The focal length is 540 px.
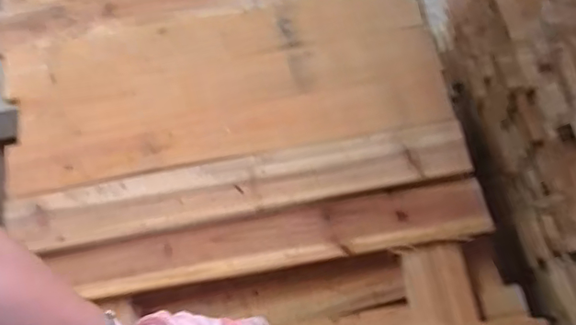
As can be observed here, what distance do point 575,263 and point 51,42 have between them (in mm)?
730

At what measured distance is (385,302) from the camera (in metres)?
0.608

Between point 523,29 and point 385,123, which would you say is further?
point 523,29

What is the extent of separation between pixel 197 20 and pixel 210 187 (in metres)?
0.225

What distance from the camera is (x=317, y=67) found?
0.645m

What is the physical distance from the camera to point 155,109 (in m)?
0.641

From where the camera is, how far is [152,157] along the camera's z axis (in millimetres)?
616

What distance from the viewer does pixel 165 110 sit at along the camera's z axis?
63.8 centimetres

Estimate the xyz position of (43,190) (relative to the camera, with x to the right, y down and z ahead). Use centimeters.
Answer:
(-27.4, 3.1, 61.4)

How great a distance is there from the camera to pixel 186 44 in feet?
2.193

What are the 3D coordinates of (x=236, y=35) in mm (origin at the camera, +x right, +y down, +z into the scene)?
(-63, -156, 663)

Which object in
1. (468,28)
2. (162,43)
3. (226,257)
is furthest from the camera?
(468,28)

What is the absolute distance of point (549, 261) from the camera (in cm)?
74.2

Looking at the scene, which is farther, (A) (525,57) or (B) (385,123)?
(A) (525,57)

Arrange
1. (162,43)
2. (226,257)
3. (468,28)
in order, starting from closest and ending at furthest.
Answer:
(226,257), (162,43), (468,28)

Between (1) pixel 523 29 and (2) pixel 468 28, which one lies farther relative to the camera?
(2) pixel 468 28

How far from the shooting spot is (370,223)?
599mm

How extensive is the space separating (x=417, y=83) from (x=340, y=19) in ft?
0.415

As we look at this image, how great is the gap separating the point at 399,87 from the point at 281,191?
0.605ft

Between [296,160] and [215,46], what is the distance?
0.178 m

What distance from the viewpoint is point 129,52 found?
0.672 m

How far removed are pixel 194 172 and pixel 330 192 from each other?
0.505 feet

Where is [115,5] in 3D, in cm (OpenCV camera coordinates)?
(-22.2, -20.2, 70.1)
